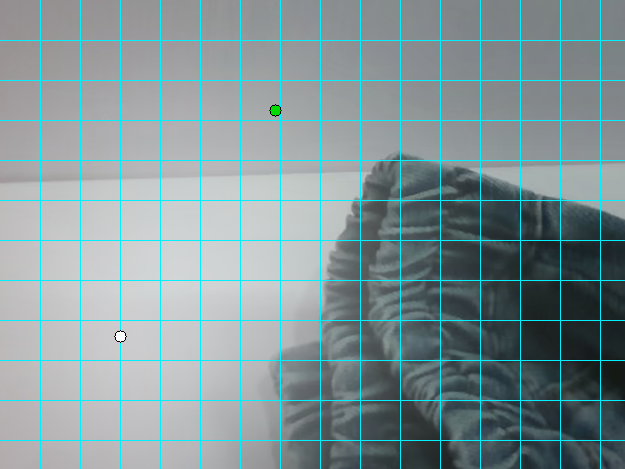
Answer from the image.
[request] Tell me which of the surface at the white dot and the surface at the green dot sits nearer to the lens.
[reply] surface at the white dot
